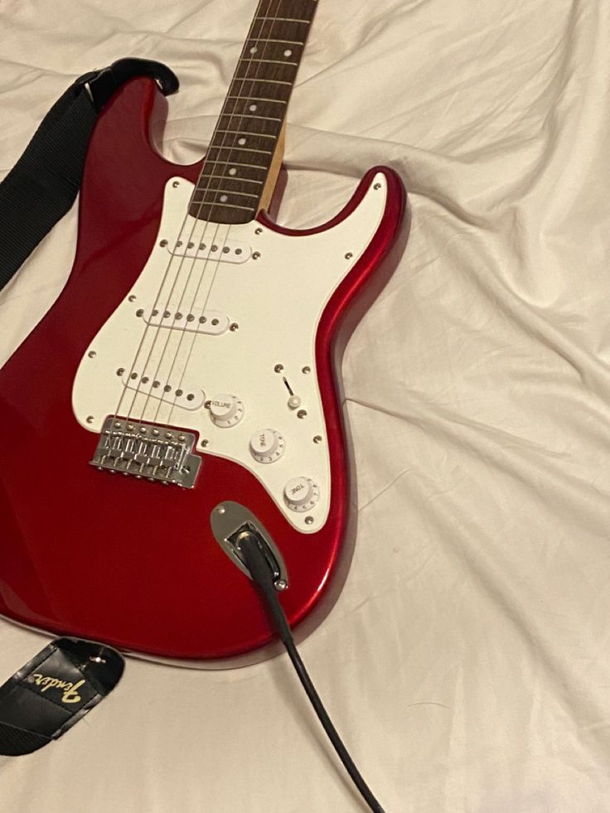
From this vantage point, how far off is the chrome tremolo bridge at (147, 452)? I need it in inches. In camera coordinates, the chrome tremolo bridge at (147, 452) has a depth of 39 inches.
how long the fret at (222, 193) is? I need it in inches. The longest side of the fret at (222, 193) is approximately 2 inches.
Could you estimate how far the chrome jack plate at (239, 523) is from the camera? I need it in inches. The depth of the chrome jack plate at (239, 523) is 38 inches.
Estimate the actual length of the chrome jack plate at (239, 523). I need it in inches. End to end, the chrome jack plate at (239, 523) spans about 3 inches.
